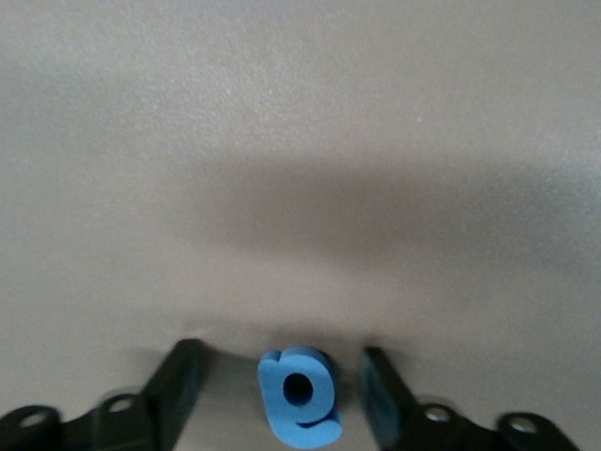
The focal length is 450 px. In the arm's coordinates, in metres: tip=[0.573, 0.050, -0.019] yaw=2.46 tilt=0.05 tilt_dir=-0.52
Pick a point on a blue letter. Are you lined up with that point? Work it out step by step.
Blue letter: at (298, 397)
Going straight down, the gripper lands at: (281, 375)
Gap right in the picture ≈ 0.008 m
Gap up in the picture ≈ 0.000 m
Picture right, in the arm's axes = (cos(yaw), sin(yaw)) = (cos(2.46), sin(2.46)) = (-0.777, 0.630)
Picture up, in the arm's axes = (-sin(yaw), cos(yaw)) = (-0.630, -0.777)
Move = gap right · picture right + gap up · picture up = 0.008 · (-0.777, 0.630) + 0.000 · (-0.630, -0.777) = (-0.006, 0.005) m
New position = tip + move = (0.573, 0.050) + (-0.006, 0.005) = (0.567, 0.055) m
Length of the move = √((-0.006)² + 0.005²) = 0.008 m
Lined up (within 0.02 m)? 0.008 < 0.02, so yes
